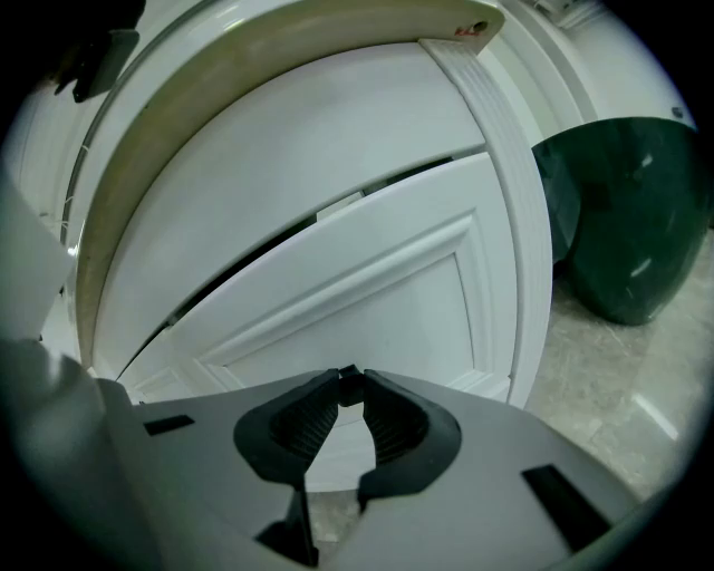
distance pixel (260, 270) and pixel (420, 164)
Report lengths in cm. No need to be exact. That's roughly 10 cm.
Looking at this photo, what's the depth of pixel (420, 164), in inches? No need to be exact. Maybe 3 in.
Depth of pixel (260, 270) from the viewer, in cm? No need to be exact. It's roughly 8 cm from the lens.
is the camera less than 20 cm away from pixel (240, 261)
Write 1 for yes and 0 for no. 1
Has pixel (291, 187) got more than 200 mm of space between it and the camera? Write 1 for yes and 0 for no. 0
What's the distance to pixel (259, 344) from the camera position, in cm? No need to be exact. Pixel (259, 344) sits about 11 cm away.
